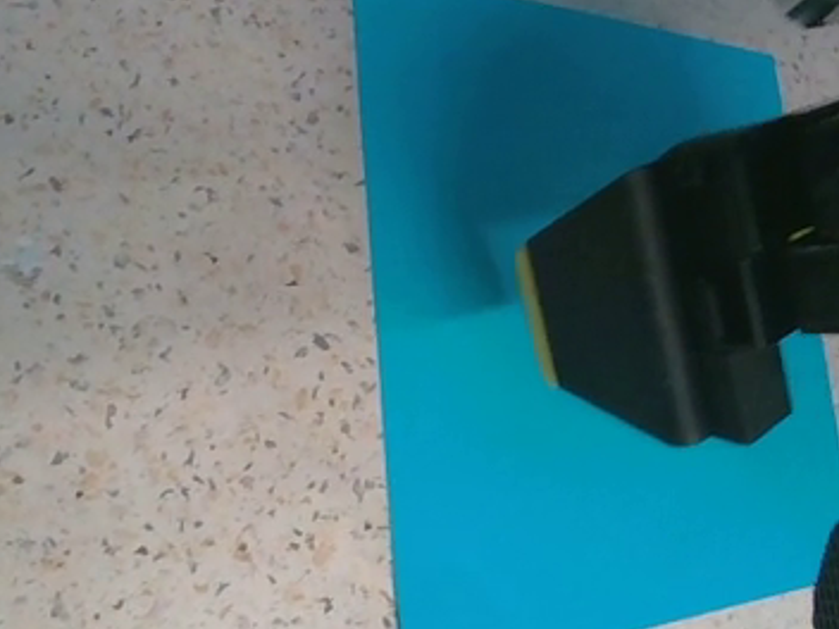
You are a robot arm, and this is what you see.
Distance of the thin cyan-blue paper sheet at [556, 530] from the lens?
It's 0.254 m away.

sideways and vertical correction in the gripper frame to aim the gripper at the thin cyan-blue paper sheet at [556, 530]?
The gripper should go 0.050 m to the right and 0.119 m down.

